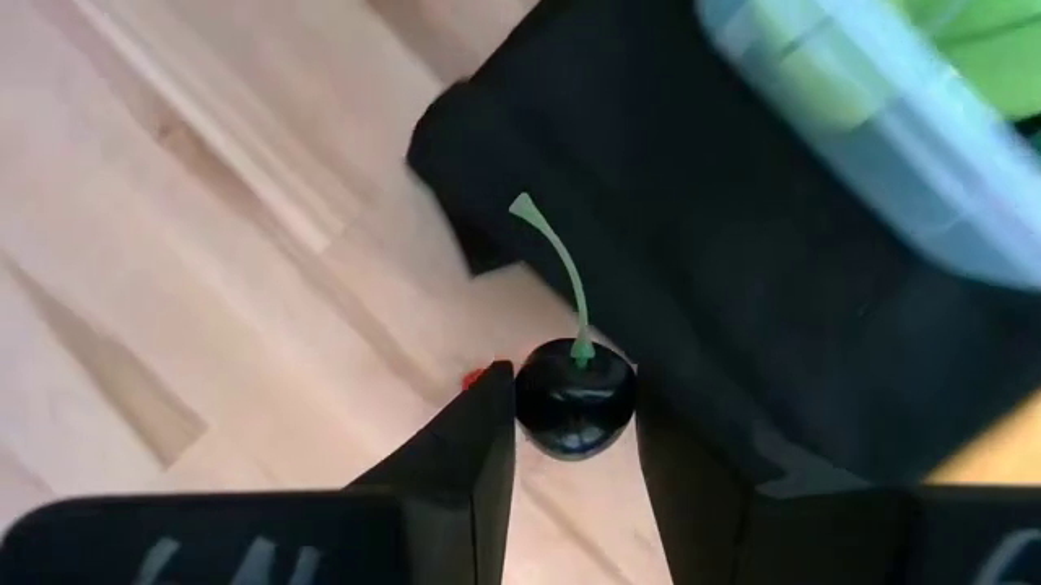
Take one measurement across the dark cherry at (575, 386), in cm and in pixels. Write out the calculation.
True span ≈ 2.3 cm
Endpoints: (575, 338), (575, 460)
Span in pixels = 460 - 338 = 122 px
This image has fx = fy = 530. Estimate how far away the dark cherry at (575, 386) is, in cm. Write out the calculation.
Distance from the camera = focal length * true span / span in pixels = 530 * 2.3 / 122 = 10.0 cm
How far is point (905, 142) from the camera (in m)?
0.144
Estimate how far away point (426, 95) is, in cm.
21.4
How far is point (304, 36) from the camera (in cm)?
21.3
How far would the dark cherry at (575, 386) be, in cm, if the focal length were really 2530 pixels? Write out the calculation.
Distance from the camera = focal length * true span / span in pixels = 2530 * 2.3 / 122 = 47.7 cm
